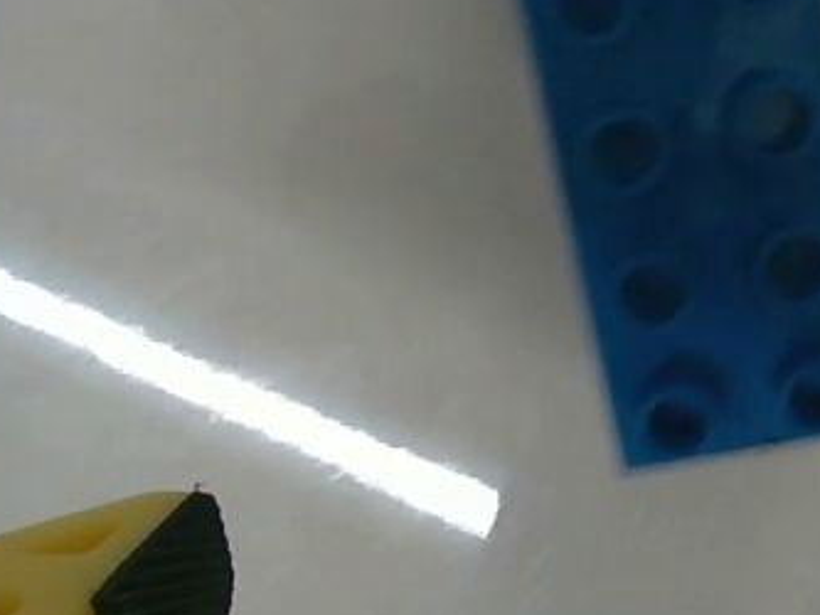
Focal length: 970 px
how far to the long blue brick located at (717, 168) from the fingertips
Give it in centimeters. A rough figure will do.
approximately 4 cm
